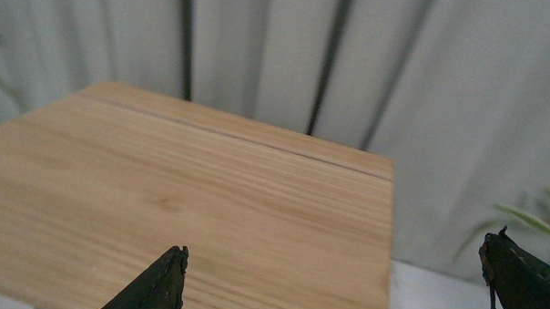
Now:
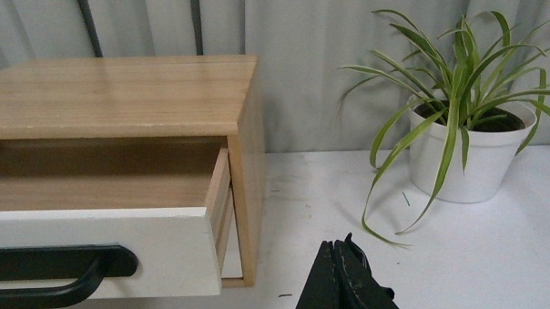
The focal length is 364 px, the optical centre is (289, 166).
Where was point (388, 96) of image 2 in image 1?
[542, 246]
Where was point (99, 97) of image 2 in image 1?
[167, 224]
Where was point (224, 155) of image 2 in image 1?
out of view
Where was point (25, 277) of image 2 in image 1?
out of view
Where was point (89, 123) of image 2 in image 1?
out of view
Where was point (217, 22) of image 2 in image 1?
[349, 98]
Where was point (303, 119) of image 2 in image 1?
[412, 231]
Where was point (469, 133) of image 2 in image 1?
out of view
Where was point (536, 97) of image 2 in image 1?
out of view
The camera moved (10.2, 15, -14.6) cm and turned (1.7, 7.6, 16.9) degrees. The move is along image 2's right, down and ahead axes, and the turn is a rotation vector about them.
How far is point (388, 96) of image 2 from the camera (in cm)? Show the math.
Match in image 1: (542, 246)
Lens distortion: small
Without the rotation = (542, 246) rotated by (-1.7, -7.6, -16.9) degrees = (490, 186)
Parallax in x = 490 − 388 = 102 px
Pixels from centre = 490 − 289 = 201 px
Depth = (focal length × move right − pixels from centre × move ahead) ÷ parallax = (364 × 10.2 − 201 × (-14.6)) ÷ 102 = (3712.8 − (-2934.6)) ÷ 102 = 6647.4 ÷ 102 = 65.2 cm
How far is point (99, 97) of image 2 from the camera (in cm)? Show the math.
Match in image 1: (167, 224)
Lens distortion: small
Without the rotation = (167, 224) rotated by (-1.7, -7.6, -16.9) degrees = (136, 281)
Parallax in y = 281 − 97 = 184 px
Pixels from centre = 281 − 166 = 115 px
Depth = (focal length × move down − pixels from centre × move ahead) ÷ parallax = (364 × 15 − 115 × (-14.6)) ÷ 184 = (5460 − (-1679)) ÷ 184 = 7139 ÷ 184 = 38.8 cm
